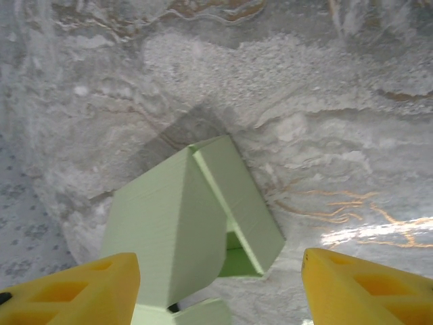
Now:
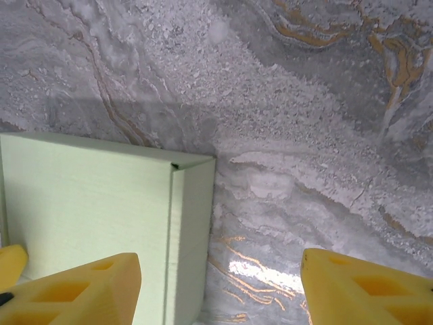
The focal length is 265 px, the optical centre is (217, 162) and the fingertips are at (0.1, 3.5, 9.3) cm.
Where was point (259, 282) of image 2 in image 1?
[330, 207]
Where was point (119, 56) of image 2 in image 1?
[156, 106]
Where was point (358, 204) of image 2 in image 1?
[361, 100]
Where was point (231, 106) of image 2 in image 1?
[233, 90]
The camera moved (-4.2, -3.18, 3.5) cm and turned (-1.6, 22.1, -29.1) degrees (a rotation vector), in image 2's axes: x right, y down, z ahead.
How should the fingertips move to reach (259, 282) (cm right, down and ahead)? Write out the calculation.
Match in image 1: (330, 207)
Lens distortion: small
Corrected for the turn = (330, 207) rotated by (1.6, -22.1, 29.1) degrees = (194, 218)
Disparity in x = 194 − 259 = -65 px
Pixels from centre = 194 − 217 = -23 px
Depth = (focal length × move right − pixels from centre × move ahead) / disparity = (265 × (-4.2) − (-23) × 3.5) / (-65) = (-1113 − (-80.5)) / (-65) = -1032.5 / (-65) = 15.9 cm
Right of the camera = (x − centre x) × depth / focal length = (259 − 217) × 15.9 / 265 = 2.5 cm
Down from the camera = (y − centre y) × depth / focal length = (282 − 162) × 15.9 / 265 = 7.2 cm
From the fingertips = (right, down, depth) − fingertips = (2.5, 7.2, 15.9) − (0.1, 3.5, 9.3) = (2.4, 3.7, 6.6) cm
Would closing now pinch that exact spot? no
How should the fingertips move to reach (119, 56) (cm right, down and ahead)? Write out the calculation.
Match in image 1: (156, 106)
Lens distortion: small
Corrected for the turn = (156, 106) rotated by (1.6, -22.1, 29.1) degrees = (82, 34)
Disparity in x = 82 − 119 = -37 px
Pixels from centre = 82 − 217 = -135 px
Depth = (focal length × move right − pixels from centre × move ahead) / disparity = (265 × (-4.2) − (-135) × 3.5) / (-37) = (-1113 − (-472.5)) / (-37) = -640.5 / (-37) = 17.3 cm
Right of the camera = (x − centre x) × depth / focal length = (119 − 217) × 17.3 / 265 = -6.4 cm
Down from the camera = (y − centre y) × depth / focal length = (56 − 162) × 17.3 / 265 = -6.9 cm
From the fingertips = (right, down, depth) − fingertips = (-6.4, -6.9, 17.3) − (0.1, 3.5, 9.3) = (-6.5, -10.4, 8.0) cm
Would closing now pinch that exact spot? no
